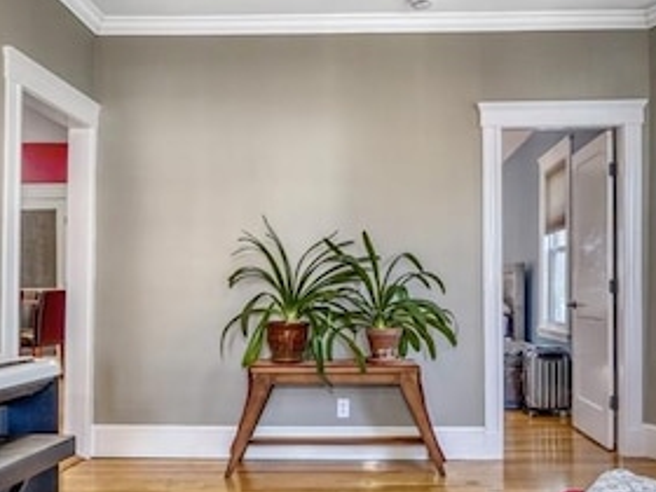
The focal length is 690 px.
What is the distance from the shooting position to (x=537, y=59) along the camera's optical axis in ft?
12.9

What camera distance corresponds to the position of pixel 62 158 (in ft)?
19.7

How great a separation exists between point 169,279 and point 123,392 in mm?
698

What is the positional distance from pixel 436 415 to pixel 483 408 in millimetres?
269

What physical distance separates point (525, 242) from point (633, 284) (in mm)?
2977

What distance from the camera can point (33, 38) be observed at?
3332 millimetres

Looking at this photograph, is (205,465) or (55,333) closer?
(205,465)

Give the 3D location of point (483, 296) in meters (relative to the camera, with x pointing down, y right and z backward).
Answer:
(0.29, 0.89, -3.87)

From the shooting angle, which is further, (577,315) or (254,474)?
(577,315)

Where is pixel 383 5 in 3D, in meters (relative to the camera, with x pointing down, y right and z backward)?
(-1.30, 0.31, -3.77)

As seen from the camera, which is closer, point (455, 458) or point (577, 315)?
point (455, 458)

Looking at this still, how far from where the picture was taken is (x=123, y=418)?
3.95 metres

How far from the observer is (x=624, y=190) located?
388cm

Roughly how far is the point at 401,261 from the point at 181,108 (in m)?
1.55

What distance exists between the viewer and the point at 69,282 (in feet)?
13.0

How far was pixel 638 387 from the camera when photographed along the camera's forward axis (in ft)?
12.5

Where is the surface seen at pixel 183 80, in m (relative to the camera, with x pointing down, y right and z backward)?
(-0.95, -0.83, -4.05)

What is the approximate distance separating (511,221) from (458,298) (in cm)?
346

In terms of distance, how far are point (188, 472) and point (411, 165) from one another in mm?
2073

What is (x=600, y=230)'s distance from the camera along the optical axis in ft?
13.5

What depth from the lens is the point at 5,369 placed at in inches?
93.0
